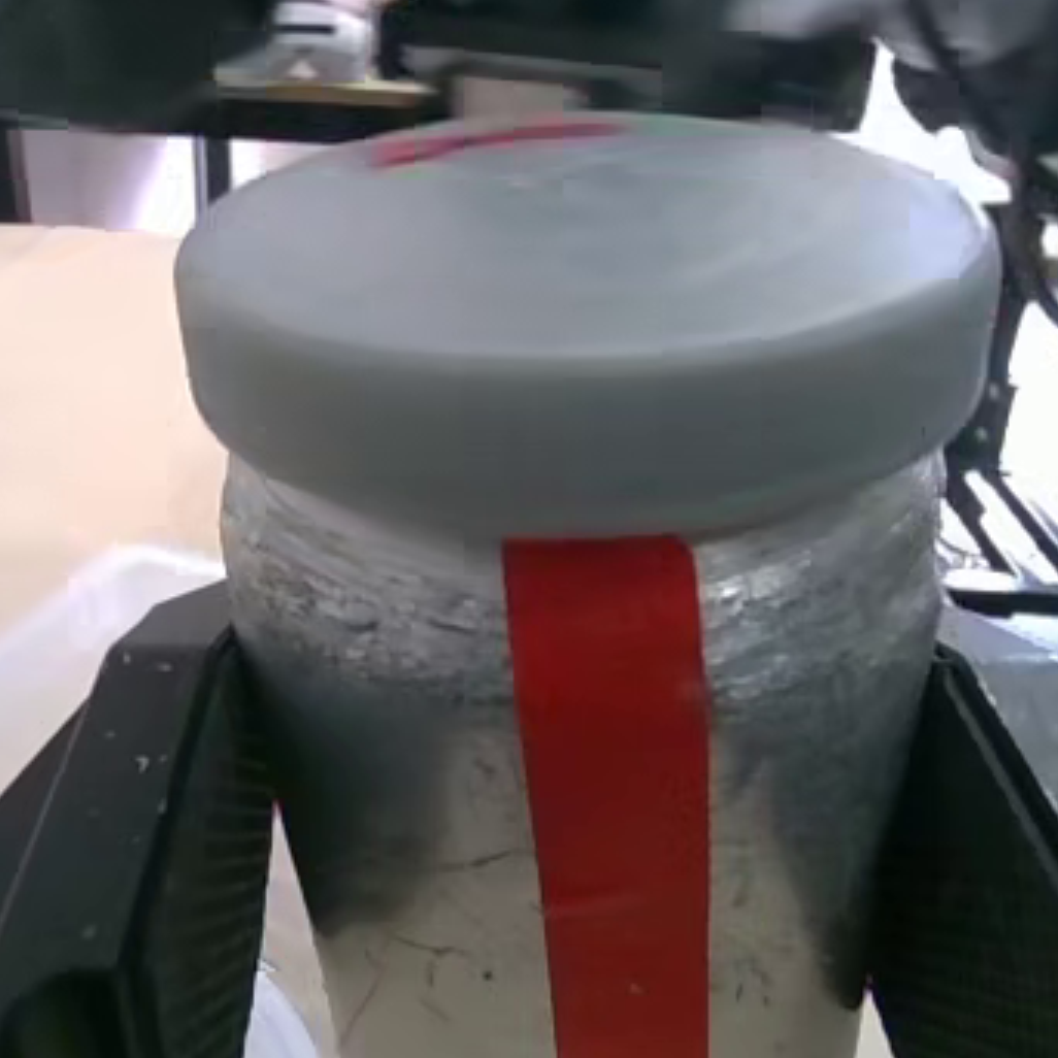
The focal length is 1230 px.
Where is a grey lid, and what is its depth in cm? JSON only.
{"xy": [610, 323], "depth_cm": 6.1}
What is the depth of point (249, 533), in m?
0.07
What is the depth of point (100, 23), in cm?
13.2
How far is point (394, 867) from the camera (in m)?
0.07
